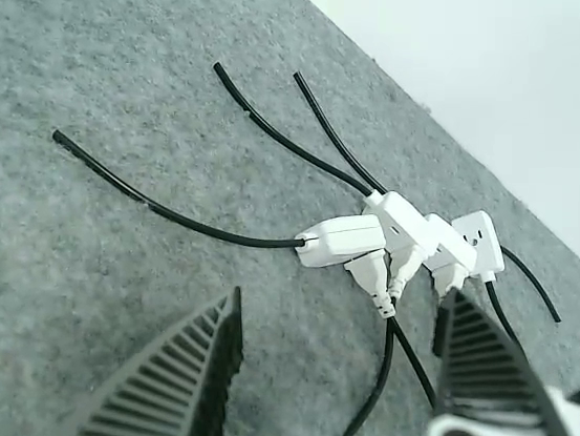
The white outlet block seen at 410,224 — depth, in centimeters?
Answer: 30.6 centimeters
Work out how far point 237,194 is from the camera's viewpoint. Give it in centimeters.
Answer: 25.5 centimeters
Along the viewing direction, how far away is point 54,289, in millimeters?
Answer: 173 millimeters
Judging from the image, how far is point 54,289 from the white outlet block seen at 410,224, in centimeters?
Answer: 21.2 centimeters
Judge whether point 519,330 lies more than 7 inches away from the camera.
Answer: yes
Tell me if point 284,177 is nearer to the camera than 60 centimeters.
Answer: yes
